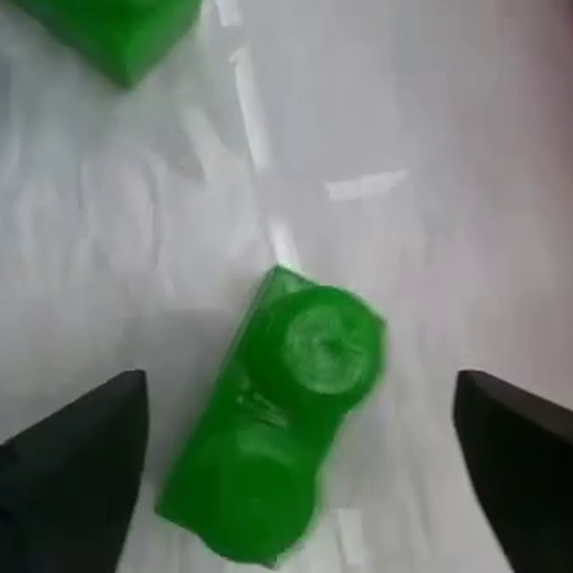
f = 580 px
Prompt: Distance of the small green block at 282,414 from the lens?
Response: 4.8 in.

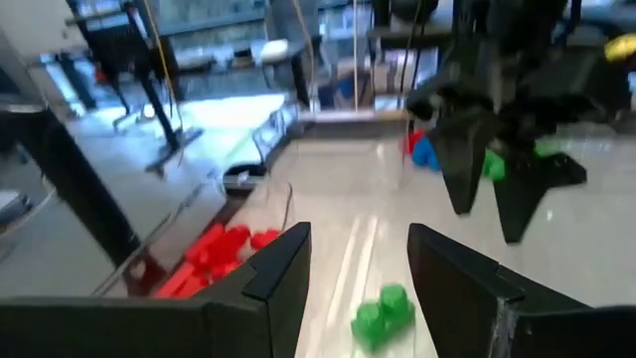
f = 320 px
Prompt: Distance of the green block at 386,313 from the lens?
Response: 12.4 in.

